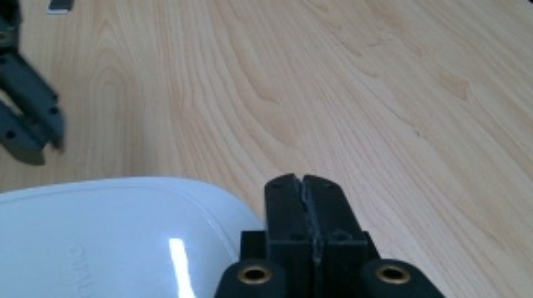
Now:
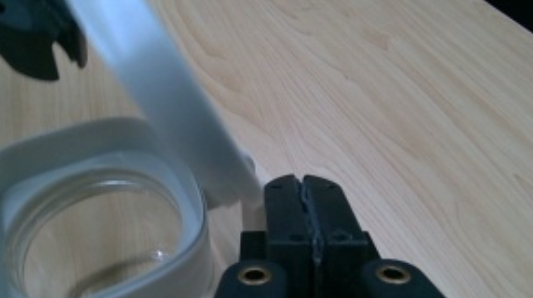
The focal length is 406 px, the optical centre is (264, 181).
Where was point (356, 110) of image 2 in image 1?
[429, 178]
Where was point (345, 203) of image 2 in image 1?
on the gripper
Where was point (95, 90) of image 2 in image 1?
[132, 134]
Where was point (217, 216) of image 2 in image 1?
out of view
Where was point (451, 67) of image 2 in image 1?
out of view
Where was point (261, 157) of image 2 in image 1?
hidden
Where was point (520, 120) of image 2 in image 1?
out of view
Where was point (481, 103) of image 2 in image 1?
out of view
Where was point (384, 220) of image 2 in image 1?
out of view
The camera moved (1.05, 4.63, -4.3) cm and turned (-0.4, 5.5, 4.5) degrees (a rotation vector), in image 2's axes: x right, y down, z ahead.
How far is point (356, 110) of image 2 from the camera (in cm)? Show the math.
Same point in image 1: (429, 178)
Lens distortion: small
With the camera's turn undone = (429, 178) rotated by (0.4, -5.5, -4.5) degrees = (384, 164)
Disparity in y = 164 - 110 = 54 px
Pixels from centre = 164 - 181 = -17 px
Depth = (focal length · move down - pixels from centre · move ahead) / disparity = (406 · 4.63 - (-17) · (-4.3)) / 54 = (1879.78 - 73.1) / 54 = 1806.68 / 54 = 33.5 cm
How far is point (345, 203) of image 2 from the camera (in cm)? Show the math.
Same point in image 1: it moves with the camera, so can't triangulate
Estimated depth ≈ 9.4 cm
